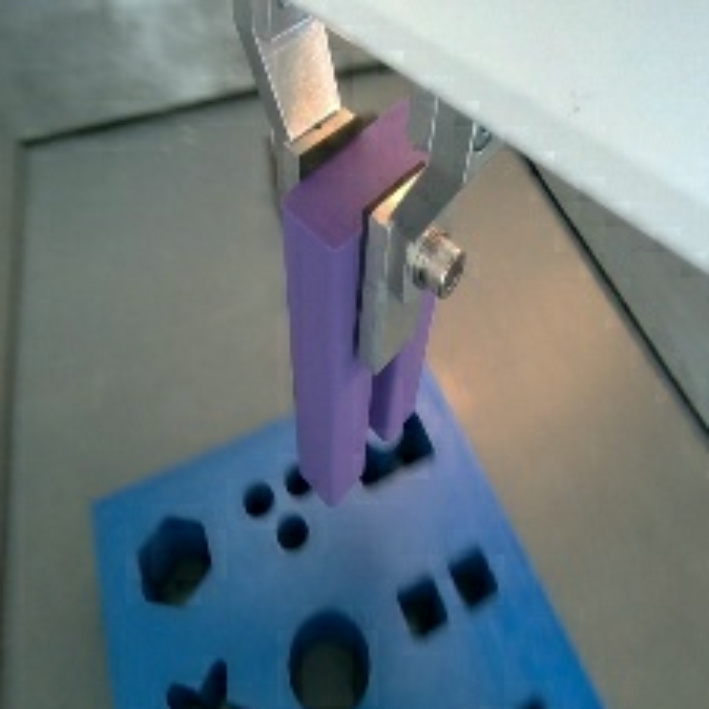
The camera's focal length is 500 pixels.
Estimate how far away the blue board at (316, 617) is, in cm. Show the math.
True size ≈ 23.6 cm
Edge pixels: (107, 642), (539, 591)
Size in the image = sqrt((539 - 107)^2 + (642 - 591)^2) = 435 px
Depth = focal length * true size / size in the image = 500 * 23.6 / 435 = 27.1 cm
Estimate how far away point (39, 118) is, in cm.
53.2
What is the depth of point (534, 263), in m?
0.461
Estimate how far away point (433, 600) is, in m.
0.282
